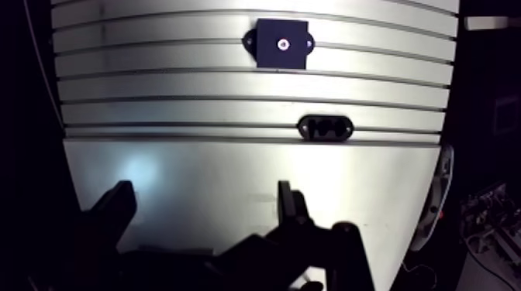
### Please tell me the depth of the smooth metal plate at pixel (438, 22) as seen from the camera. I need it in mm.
447mm

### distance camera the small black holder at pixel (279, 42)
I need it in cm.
40cm

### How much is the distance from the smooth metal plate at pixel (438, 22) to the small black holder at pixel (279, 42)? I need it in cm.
33cm

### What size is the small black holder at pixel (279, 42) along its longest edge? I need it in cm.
12cm

